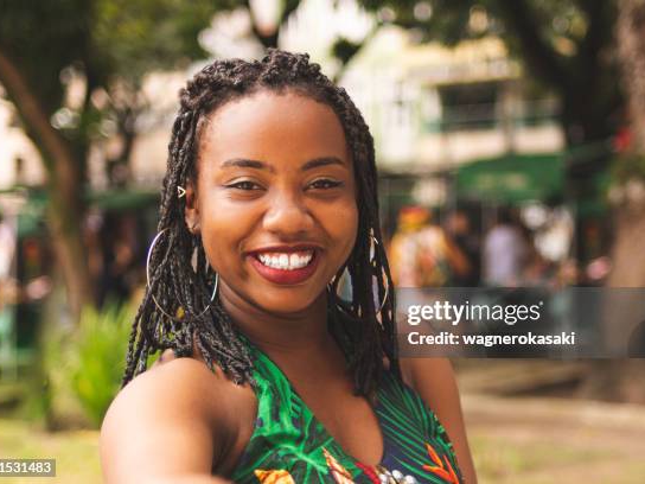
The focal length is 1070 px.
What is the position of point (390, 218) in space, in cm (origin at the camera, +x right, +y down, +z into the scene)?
(108, -37, 1695)

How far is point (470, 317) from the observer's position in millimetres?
2395

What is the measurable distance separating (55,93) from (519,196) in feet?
19.2

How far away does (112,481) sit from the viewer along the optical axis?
1289mm

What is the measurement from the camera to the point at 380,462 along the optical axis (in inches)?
59.9

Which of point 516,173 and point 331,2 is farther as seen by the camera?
point 516,173

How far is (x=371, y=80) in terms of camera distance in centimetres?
3160

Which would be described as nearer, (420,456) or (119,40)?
(420,456)

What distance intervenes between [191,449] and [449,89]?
3542 centimetres

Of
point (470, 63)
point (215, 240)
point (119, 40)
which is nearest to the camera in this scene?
point (215, 240)

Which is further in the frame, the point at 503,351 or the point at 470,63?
the point at 470,63

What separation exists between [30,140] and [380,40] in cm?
2998

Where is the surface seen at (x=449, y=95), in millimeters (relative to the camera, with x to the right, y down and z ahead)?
(4314, -4956, 36133)

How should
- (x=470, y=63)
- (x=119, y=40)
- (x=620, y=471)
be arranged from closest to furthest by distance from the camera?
1. (x=620, y=471)
2. (x=119, y=40)
3. (x=470, y=63)

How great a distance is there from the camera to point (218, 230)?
1496mm

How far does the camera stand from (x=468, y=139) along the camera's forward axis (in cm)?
3572

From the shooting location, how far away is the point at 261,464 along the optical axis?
1.39 m

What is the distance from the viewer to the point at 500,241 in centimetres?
1162

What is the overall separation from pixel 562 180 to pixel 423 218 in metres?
2.58

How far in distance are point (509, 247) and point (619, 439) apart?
14.8 feet

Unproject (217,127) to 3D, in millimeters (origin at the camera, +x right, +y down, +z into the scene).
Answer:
(-148, -161, 1505)

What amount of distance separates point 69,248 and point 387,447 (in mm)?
6171

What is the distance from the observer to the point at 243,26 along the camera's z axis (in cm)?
1743
